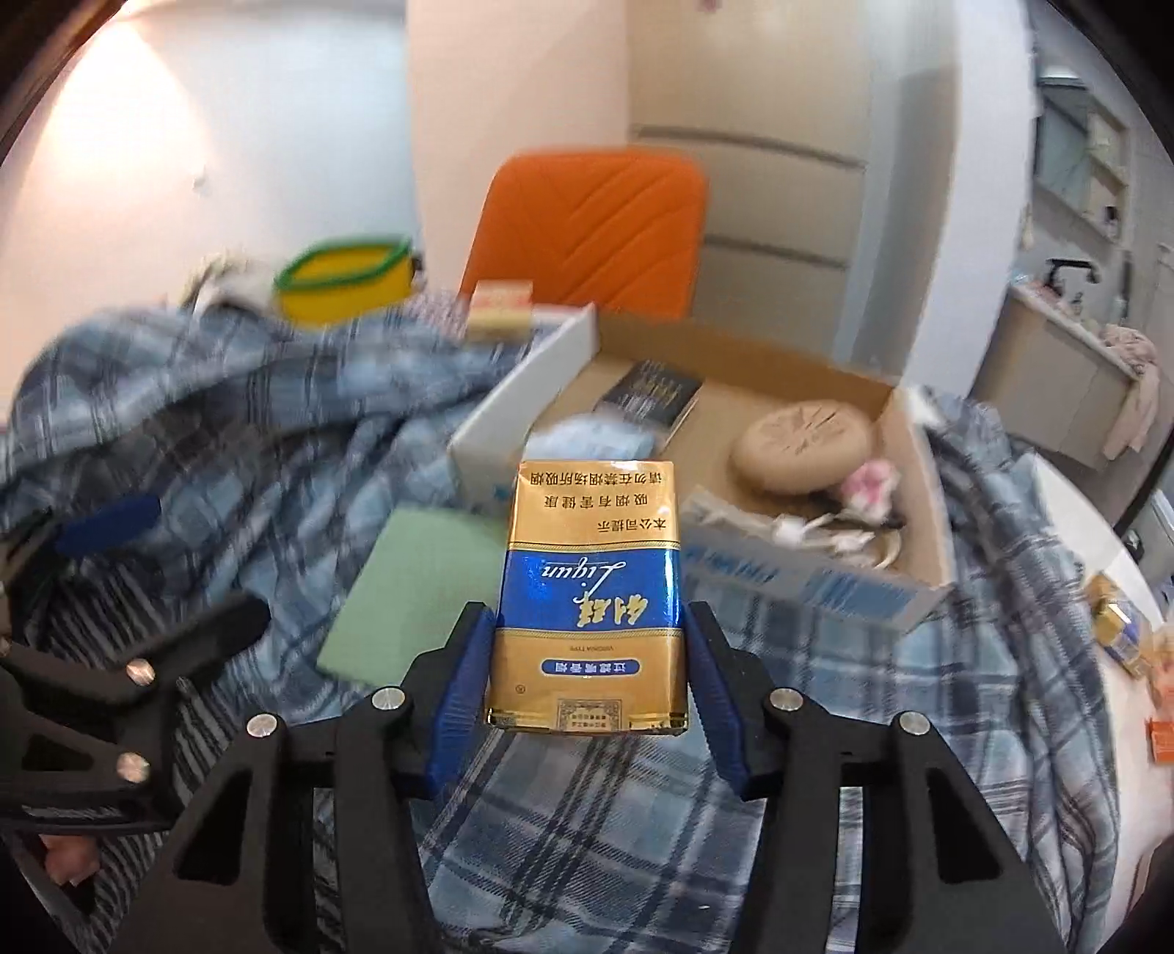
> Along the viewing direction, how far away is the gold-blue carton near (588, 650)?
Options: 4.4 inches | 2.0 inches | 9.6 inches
4.4 inches
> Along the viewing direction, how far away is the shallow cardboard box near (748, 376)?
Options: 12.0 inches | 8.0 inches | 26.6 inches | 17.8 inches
12.0 inches
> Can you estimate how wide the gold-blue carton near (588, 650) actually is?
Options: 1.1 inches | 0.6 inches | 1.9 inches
1.9 inches
